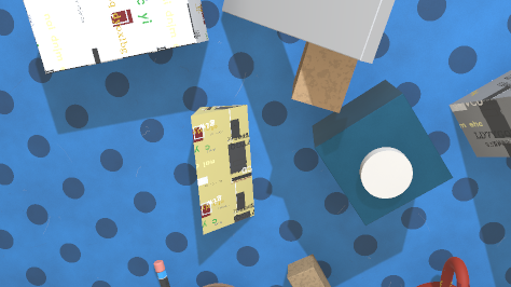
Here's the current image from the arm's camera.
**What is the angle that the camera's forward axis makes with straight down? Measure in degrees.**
15°

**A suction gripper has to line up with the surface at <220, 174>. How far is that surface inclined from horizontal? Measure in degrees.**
46°

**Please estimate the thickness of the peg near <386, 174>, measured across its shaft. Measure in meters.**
0.04 metres

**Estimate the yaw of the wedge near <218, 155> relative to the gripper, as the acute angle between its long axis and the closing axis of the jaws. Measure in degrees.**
84°

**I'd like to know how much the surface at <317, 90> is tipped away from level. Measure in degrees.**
0°

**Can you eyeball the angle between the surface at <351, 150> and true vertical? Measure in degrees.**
90°

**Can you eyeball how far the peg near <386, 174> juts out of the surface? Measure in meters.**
0.01 metres

